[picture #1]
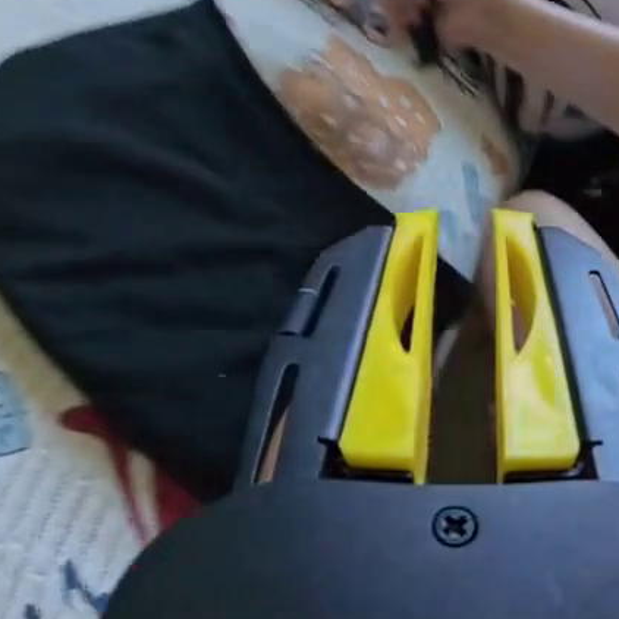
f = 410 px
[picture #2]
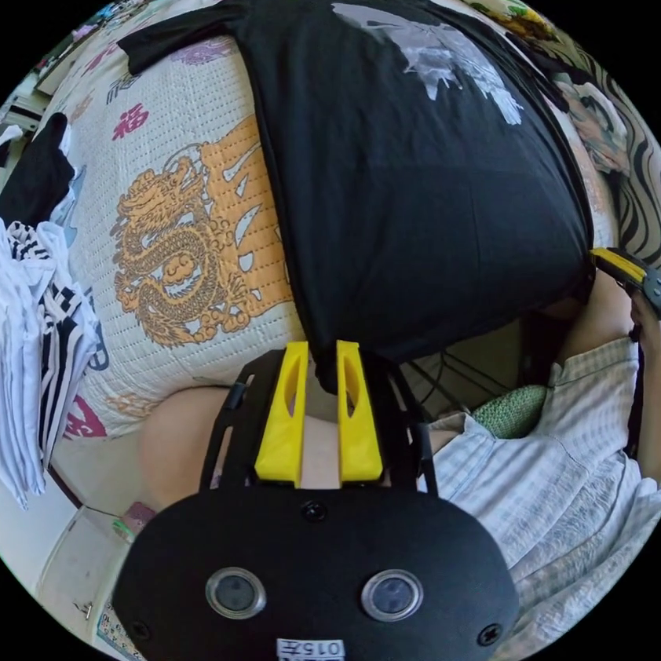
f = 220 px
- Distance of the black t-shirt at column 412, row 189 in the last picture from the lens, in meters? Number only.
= 0.191
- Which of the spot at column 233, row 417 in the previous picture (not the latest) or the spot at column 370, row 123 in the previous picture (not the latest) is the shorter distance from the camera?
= spot at column 233, row 417 in the previous picture (not the latest)
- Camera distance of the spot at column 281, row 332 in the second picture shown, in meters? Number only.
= 0.216
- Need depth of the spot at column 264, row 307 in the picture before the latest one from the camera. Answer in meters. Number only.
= 0.359
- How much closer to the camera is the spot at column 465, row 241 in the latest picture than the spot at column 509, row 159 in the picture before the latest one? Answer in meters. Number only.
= 0.374
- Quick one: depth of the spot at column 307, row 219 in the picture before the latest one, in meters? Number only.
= 0.395
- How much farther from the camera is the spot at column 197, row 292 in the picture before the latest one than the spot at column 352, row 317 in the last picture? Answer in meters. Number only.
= 0.125
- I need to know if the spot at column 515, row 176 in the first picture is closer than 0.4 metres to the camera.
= nope
